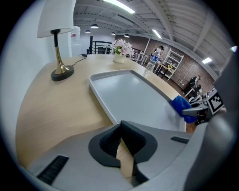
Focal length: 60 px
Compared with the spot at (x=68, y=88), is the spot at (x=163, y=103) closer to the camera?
no
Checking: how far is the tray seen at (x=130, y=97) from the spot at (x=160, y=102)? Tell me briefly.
Approximately 14.4cm.
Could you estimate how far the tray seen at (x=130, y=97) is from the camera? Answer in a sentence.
The camera is 19.4cm from the tray seen at (x=130, y=97).
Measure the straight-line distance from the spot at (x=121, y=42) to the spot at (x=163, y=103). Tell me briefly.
approx 50.3cm
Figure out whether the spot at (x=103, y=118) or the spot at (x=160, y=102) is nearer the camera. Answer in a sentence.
The closer one is the spot at (x=103, y=118).
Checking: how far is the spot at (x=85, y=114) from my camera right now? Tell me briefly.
13.0cm.
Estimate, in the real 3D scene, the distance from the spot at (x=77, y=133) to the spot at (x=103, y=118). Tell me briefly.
Roughly 7.5cm in a straight line.
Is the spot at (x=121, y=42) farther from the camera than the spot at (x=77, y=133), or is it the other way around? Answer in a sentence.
The more distant is the spot at (x=121, y=42).
